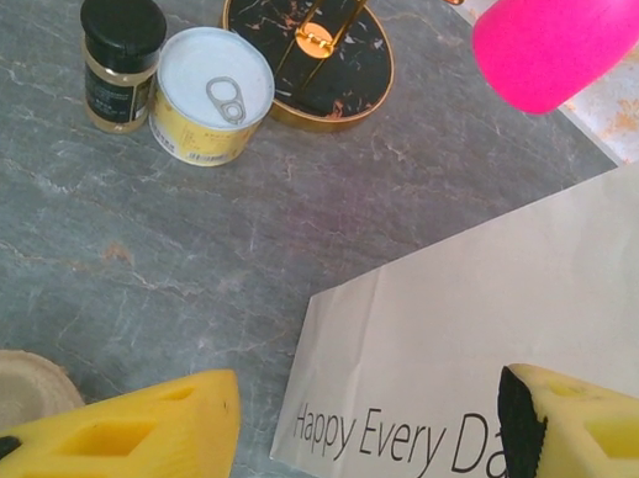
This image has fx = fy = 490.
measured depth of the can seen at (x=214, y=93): 0.310 m
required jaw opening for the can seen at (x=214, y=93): 0.070 m
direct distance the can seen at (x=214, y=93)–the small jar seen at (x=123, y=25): 0.070 m
